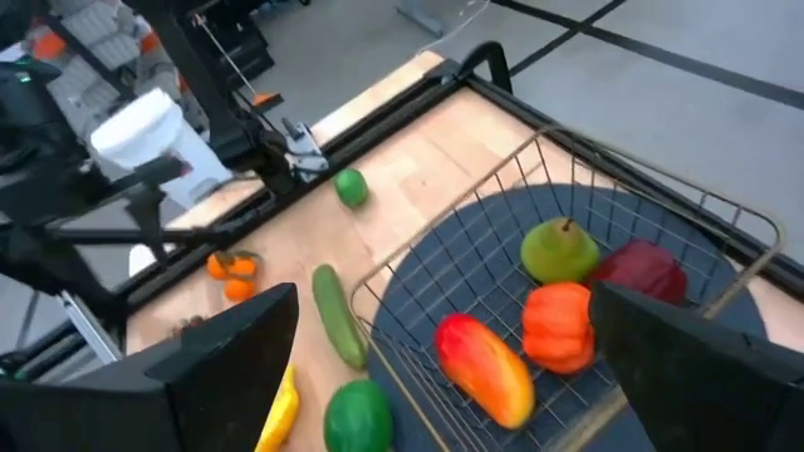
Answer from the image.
distance from fingertips to the green fruit (centimeters) ... 31.1
wrist-cam gripper alignment to the red-yellow mango (centimeters; use signs: + is right and down) ... [6.1, 18.9]
end effector to the red-yellow mango axial (centimeters) ... 20.0
